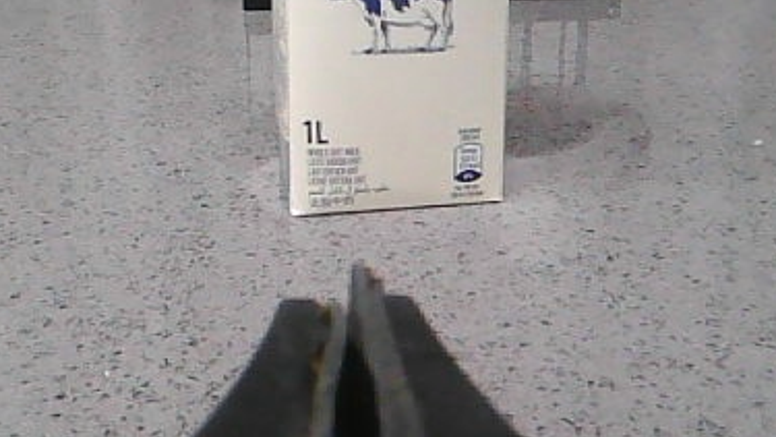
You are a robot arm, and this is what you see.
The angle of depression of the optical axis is 27 deg.
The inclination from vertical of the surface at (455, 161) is 2 deg.
